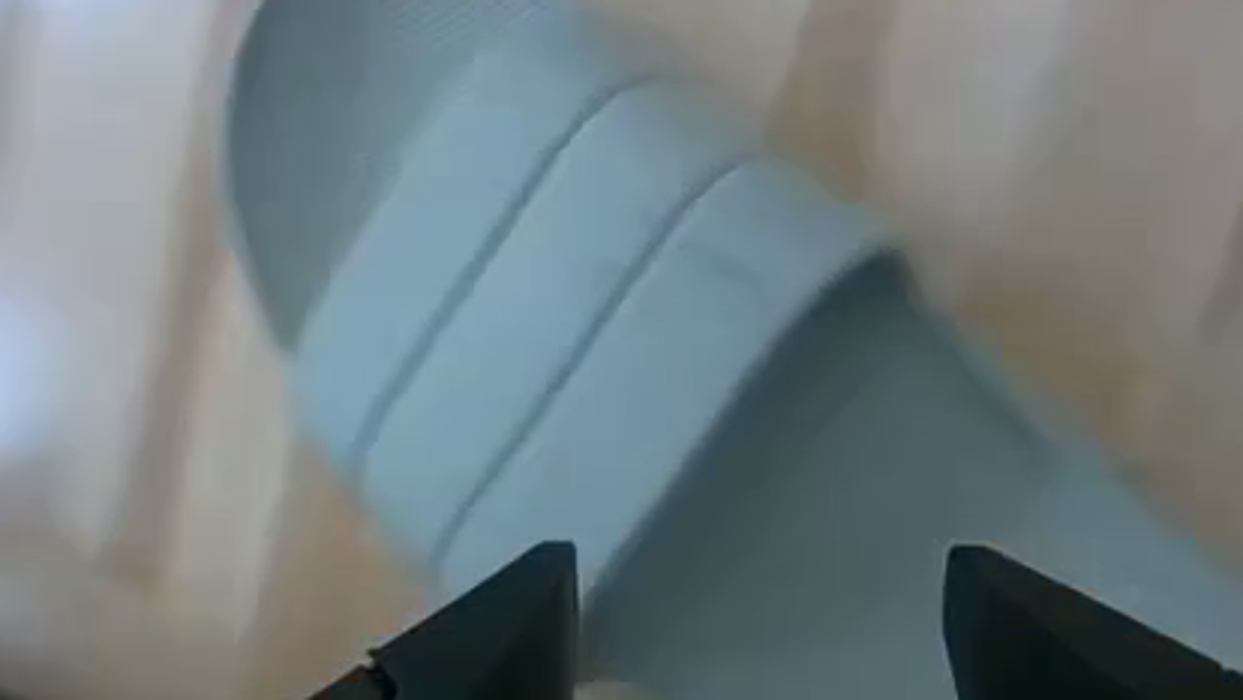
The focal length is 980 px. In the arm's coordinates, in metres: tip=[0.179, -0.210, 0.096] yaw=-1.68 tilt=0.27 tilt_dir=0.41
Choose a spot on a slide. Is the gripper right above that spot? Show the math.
Slide: pixel (580, 259)
Going straight down, the gripper lands at: (789, 438)
Offset right in the picture: about -0.034 m
Offset up in the picture: about 0.038 m
Picture right, in the arm's axes = (cos(yaw), sin(yaw)) = (cos(-1.68), sin(-1.68)) = (-0.109, -0.994)
Picture up, in the arm's axes = (-sin(yaw), cos(yaw)) = (0.994, -0.109)
Move = offset right * picture right + offset up * picture up = -0.034 * (-0.109, -0.994) + 0.038 * (0.994, -0.109) = (0.041, 0.030) m
New position = tip + move = (0.179, -0.210) + (0.041, 0.030) = (0.220, -0.180) m
Distance to move = sqrt(0.041^2 + 0.030^2) = 0.051 m
Lined up (within 0.02 m)? 0.051 >= 0.02, so no
